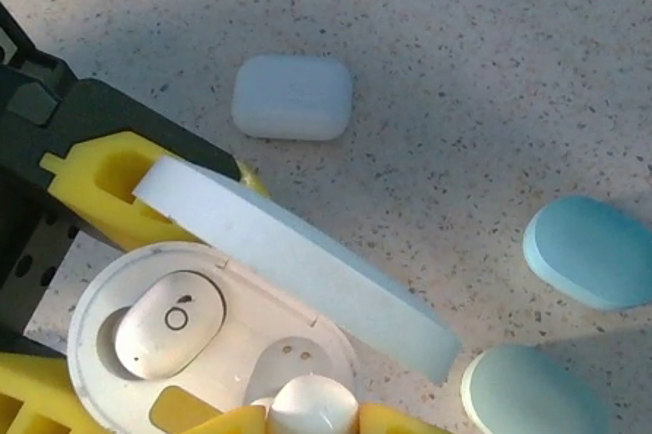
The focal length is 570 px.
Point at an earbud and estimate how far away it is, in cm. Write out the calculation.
Position in the image: (171, 325)
Edges: (126, 368), (213, 282)
Size in the image = √((213 - 126)² + (368 - 282)²) = 122 px
True size ≈ 2.2 cm
Depth = focal length · true size / size in the image = 570 · 2.2 / 122 = 10.3 cm
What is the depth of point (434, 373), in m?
0.09
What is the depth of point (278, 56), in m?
0.29
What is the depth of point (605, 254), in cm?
24.5
